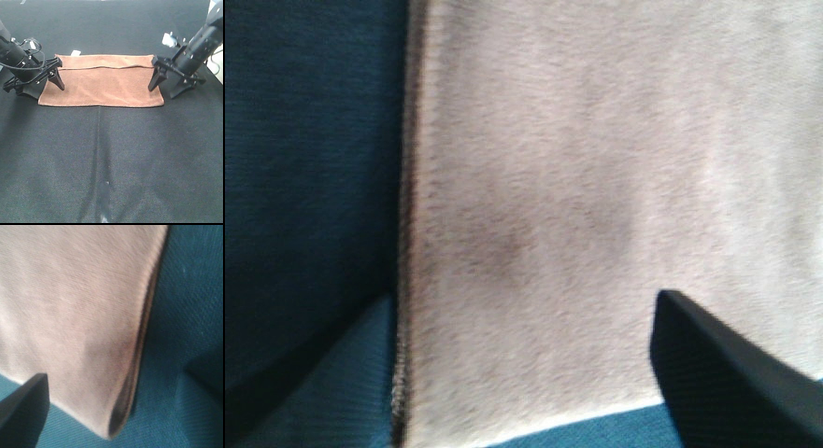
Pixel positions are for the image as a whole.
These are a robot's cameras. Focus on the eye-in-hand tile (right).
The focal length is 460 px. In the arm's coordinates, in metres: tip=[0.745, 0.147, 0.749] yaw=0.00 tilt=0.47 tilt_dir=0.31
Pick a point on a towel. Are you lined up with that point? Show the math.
Towel: at (551, 204)
Spot straight below the gripper: (505, 309)
Gap right in the image ≈ 0.014 m
Gap up in the image ≈ 0.028 m
Image right, in the arm's axes = (cos(yaw), sin(yaw)) = (cos(0.00), sin(0.00)) = (1.000, 0.000)
Image up, in the arm's axes = (-sin(yaw), cos(yaw)) = (0.000, 1.000)
Move = gap right × image right + gap up × image up = 0.014 × (1.000, 0.000) + 0.028 × (0.000, 1.000) = (0.014, 0.028) m
New position = tip + move = (0.745, 0.147) + (0.014, 0.028) = (0.759, 0.175) m
Distance to move = √(0.014² + 0.028²) = 0.031 m
Lined up (within 0.02 m)? 0.031 ≥ 0.02, so no
